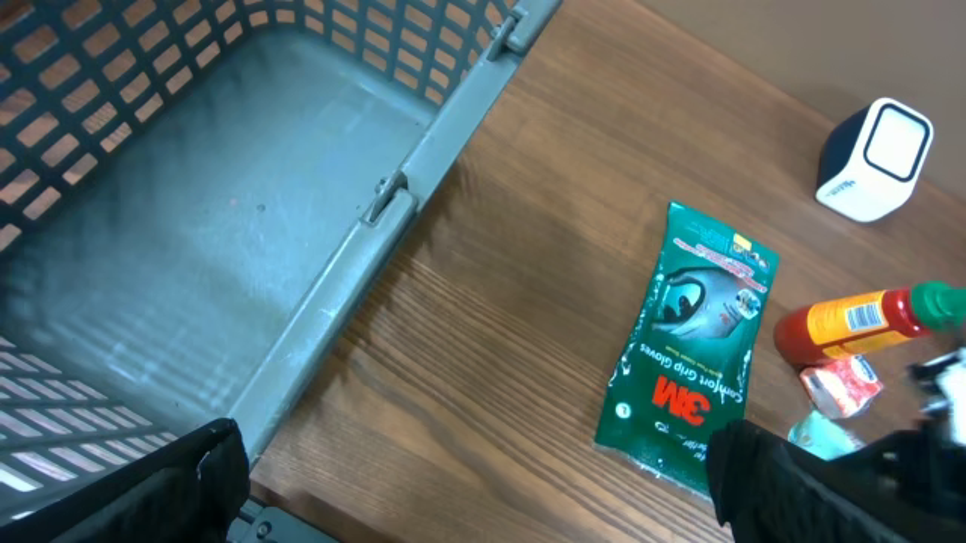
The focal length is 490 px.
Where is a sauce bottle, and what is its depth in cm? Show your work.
Location: (853, 325)
Edges: (864, 294), (879, 349)
Size in pixels = √((879 - 864)² + (349 - 294)²) = 57 px
Real size ≈ 5.1 cm
Distance from the camera = focal length · real size / size in pixels = 490 · 5.1 / 57 = 43.8 cm
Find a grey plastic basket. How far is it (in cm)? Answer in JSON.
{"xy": [236, 133], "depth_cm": 45.0}
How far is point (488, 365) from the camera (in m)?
0.45
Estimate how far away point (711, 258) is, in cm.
52.0
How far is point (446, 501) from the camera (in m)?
0.40
